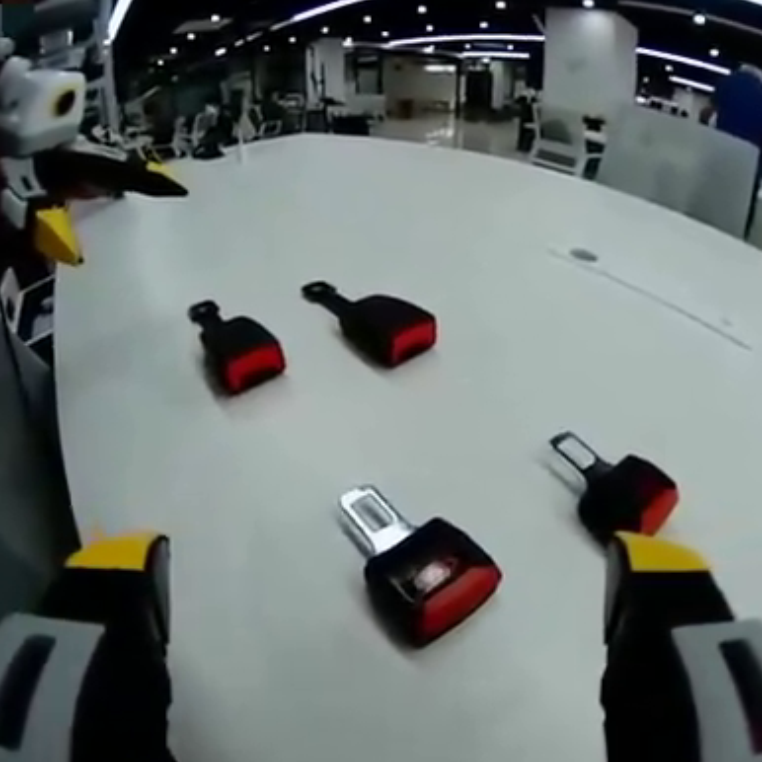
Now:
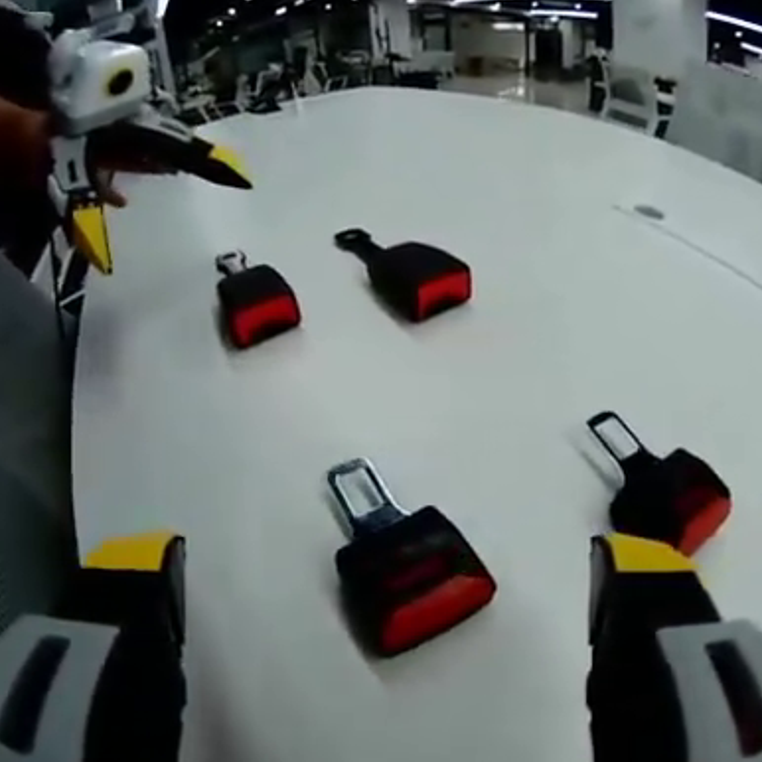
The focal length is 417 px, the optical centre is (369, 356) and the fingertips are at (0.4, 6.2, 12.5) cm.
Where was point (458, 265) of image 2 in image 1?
[425, 315]
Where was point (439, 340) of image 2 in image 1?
[412, 382]
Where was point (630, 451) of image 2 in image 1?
[589, 462]
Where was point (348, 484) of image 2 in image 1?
[359, 508]
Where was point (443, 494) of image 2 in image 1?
[441, 507]
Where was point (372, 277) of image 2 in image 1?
[343, 327]
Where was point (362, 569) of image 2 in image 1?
[390, 575]
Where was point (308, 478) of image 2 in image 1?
[320, 507]
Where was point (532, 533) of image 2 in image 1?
[516, 535]
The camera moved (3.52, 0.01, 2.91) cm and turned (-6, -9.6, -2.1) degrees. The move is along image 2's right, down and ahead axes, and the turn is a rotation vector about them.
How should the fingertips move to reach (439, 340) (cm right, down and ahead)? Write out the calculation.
In image 1: (412, 382)
Lens distortion: small
Corrected for the turn = (412, 382) rotated by (6, 9.6, 2.1) degrees = (484, 341)
Shift in x = 484 - 439 = 45 px
Pixels from centre = 484 - 369 = 115 px
Depth = (focal length × move right - pixels from centre × move ahead) / shift = (417 × 3.52 - 115 × 2.91) / 45 = (1467.84 - 334.65) / 45 = 1133.19 / 45 = 25.2 cm
Right of the camera = (x - centre x) × depth / focal length = (439 - 369) × 25.2 / 417 = 4.2 cm
Down from the camera = (y - centre y) × depth / focal length = (340 - 356) × 25.2 / 417 = -1.0 cm
Offset = (right, down, depth) - fingertips = (4.2, -1.0, 25.2) - (0.4, 6.2, 12.5) = (3.8, -7.2, 12.7) cm
If I closed now, would that point be between the fingertips? no
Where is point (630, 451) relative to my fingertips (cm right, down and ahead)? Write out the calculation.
In image 1: (589, 462)
Lens distortion: too large to triangulate
Depth by eye ≈ 16.7 cm
Right of the camera ≈ 12.5 cm
Down from the camera ≈ 4.5 cm
Offset = (right, down, depth) - fingertips = (12.5, 4.5, 16.7) - (0.4, 6.2, 12.5) = (12.1, -1.7, 4.2) cm
If I closed now, would that point be between the fingertips? no
